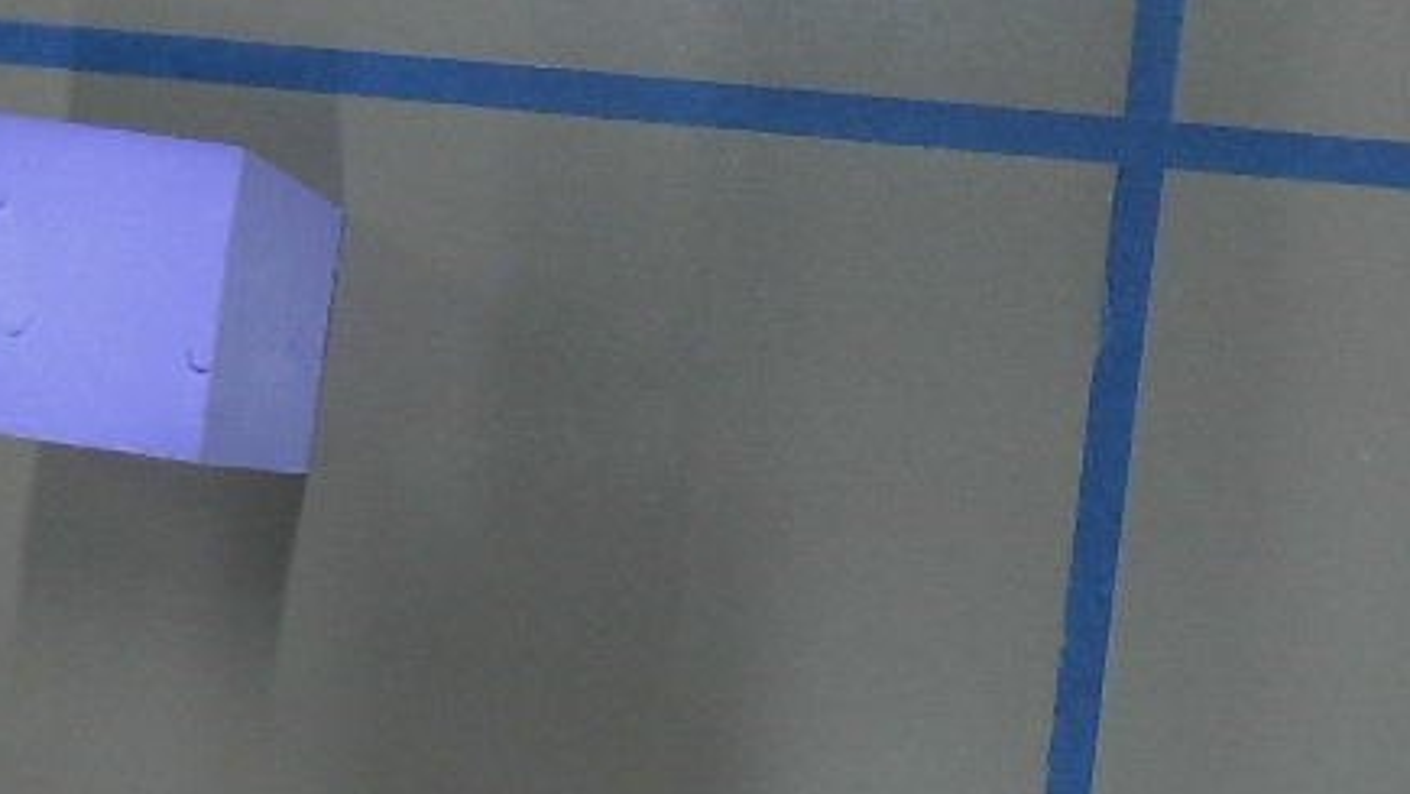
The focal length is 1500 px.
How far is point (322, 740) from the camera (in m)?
0.34
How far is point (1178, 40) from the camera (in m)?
0.33
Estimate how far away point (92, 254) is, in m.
0.28
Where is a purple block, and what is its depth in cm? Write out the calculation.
Position in the image: (124, 286)
Edge pixels: (100, 445), (145, 134)
Size in pixels = √((145 − 100)² + (445 − 134)²) = 314 px
Physical size ≈ 5.8 cm
Depth = focal length × physical size ÷ size in pixels = 1500 × 5.8 ÷ 314 = 27.7 cm
